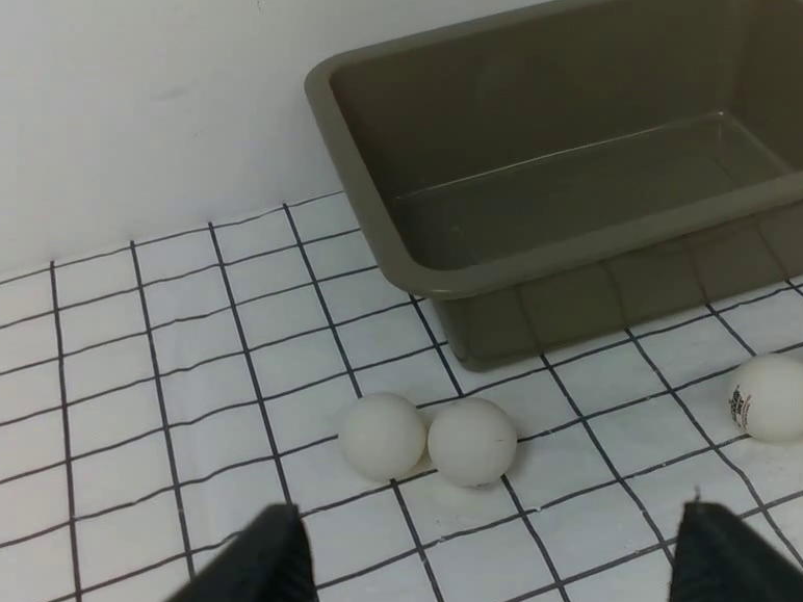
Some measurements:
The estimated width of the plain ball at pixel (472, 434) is 0.040 m.
